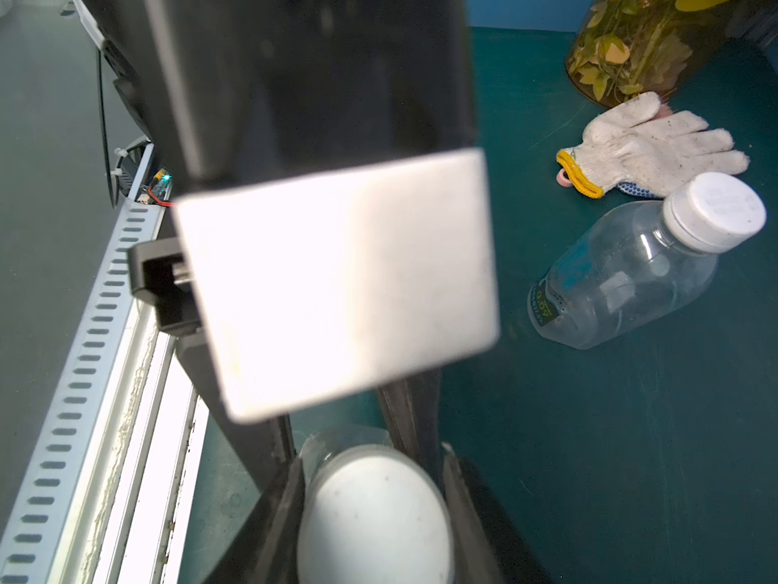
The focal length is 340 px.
If the round white plastic cap seen at (x=374, y=534) stays put and the bottle seen at (x=639, y=266) is nudged sideways toward it, is the bottle seen at (x=639, y=266) nudged left or right?
a: right
b: left
b
If I tell someone to run a cable straight from the camera to one object, which needs more cable, the bottle seen at (x=639, y=266) or the round white plastic cap seen at (x=374, y=534)?
a: the bottle
b: the round white plastic cap
a
Suppose this picture is shown in an ordinary, unmirrored preview. Does the bottle seen at (x=639, y=266) appear on the right or left side of the round white plastic cap seen at (x=374, y=534)?
a: right
b: left
a
With image rows numbered from the top starting at zero, is the row number of the round white plastic cap seen at (x=374, y=534) larger than that of the bottle seen at (x=639, y=266)?
a: yes
b: no
a
